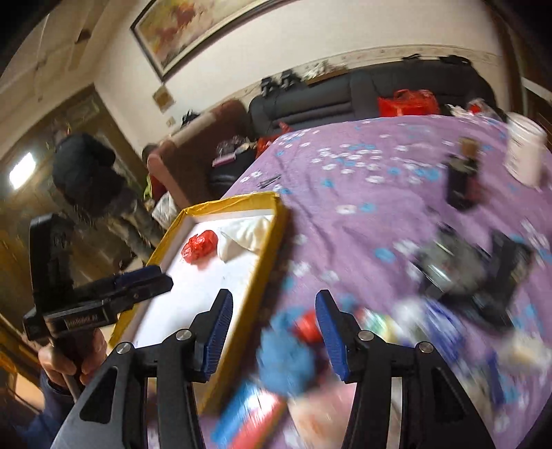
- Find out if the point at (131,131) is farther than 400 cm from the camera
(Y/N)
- N.
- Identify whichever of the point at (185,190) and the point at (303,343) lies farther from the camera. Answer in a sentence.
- From the camera's viewpoint, the farther of the point at (185,190) and the point at (303,343) is the point at (185,190).
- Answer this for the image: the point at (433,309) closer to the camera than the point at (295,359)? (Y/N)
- Y.
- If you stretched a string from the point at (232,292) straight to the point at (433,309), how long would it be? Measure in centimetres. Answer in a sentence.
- The estimated distance from the point at (433,309) to the point at (232,292) is 24 cm.
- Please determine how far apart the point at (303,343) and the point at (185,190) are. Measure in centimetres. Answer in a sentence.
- The real-world distance between the point at (303,343) and the point at (185,190) is approximately 133 cm.
